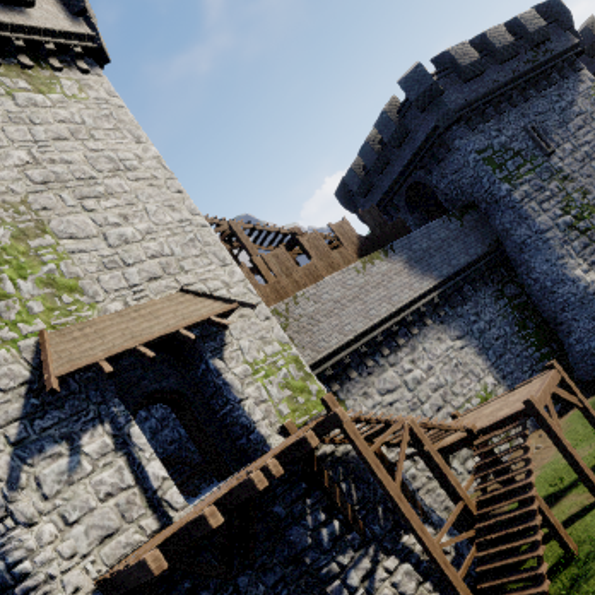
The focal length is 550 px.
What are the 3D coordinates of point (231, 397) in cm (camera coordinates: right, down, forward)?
(-173, 262, 1391)

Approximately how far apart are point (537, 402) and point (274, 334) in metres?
7.63

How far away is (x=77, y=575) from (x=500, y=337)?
21.0m

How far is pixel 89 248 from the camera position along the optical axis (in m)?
13.9

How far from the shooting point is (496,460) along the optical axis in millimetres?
16260

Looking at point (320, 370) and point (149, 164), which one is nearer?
point (149, 164)

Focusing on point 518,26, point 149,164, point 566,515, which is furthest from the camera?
point 518,26

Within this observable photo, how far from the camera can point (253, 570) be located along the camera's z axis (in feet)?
39.8

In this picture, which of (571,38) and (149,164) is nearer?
(149,164)

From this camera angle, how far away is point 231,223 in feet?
74.6

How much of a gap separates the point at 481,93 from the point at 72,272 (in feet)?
74.2

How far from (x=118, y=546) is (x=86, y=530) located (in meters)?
0.70

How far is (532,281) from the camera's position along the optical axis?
2688 centimetres

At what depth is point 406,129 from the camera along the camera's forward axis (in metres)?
29.2

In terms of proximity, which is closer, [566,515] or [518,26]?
[566,515]

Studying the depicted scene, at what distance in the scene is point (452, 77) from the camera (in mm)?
27943

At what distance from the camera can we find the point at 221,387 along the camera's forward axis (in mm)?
14015

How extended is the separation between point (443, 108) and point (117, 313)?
20.3 metres

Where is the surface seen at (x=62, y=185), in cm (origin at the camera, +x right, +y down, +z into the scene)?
(-633, -296, 1451)

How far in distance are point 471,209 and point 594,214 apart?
5.72 m

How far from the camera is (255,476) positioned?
10.4m

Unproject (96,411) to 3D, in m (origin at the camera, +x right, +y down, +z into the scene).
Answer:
(-4.36, 2.48, 11.45)

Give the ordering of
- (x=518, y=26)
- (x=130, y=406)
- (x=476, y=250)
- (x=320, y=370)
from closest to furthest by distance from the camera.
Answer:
(x=130, y=406) → (x=320, y=370) → (x=476, y=250) → (x=518, y=26)
